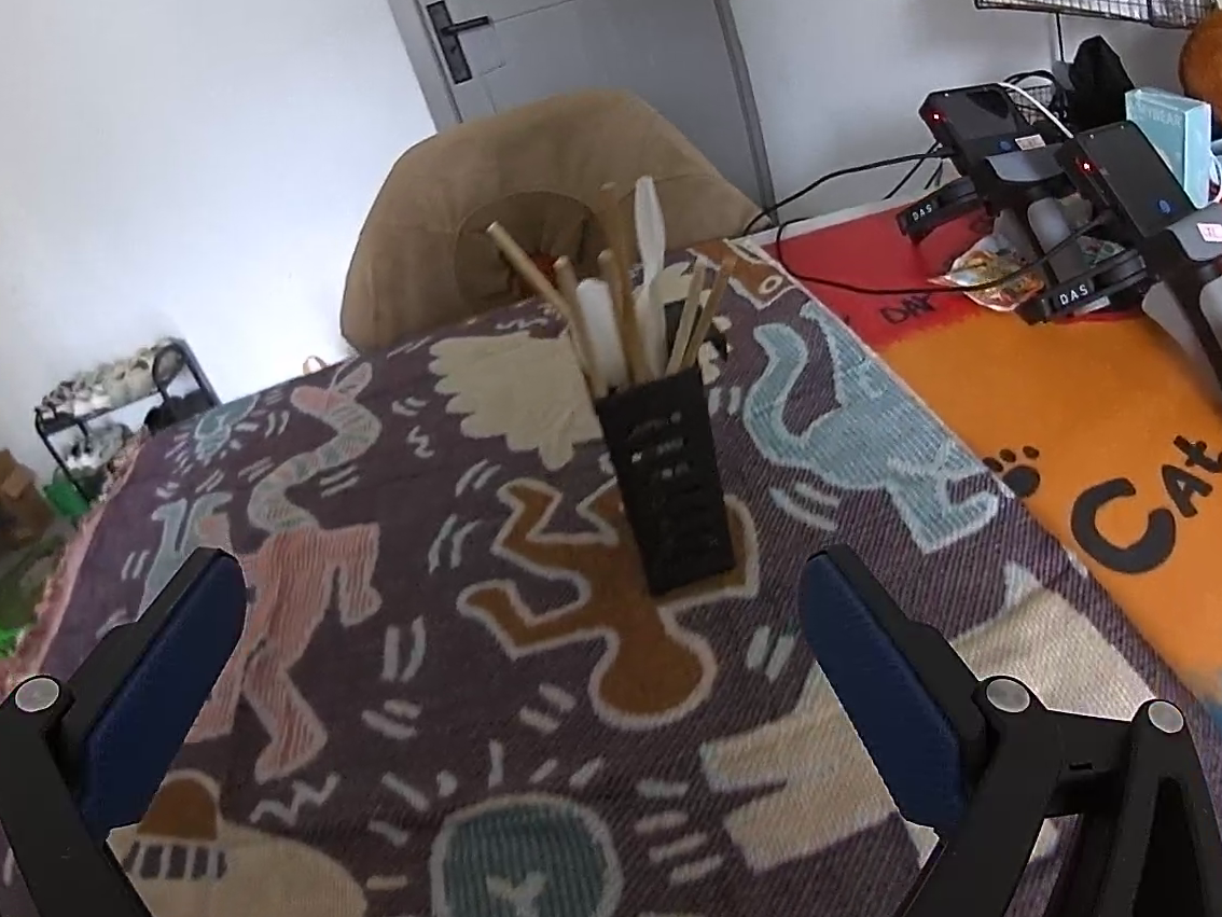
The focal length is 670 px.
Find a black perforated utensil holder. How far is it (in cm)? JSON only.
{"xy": [656, 427], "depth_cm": 26.5}
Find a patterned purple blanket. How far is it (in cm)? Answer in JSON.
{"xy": [470, 777], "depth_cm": 25.2}
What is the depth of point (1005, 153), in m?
0.391
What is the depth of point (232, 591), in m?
0.104
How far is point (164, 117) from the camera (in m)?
1.623
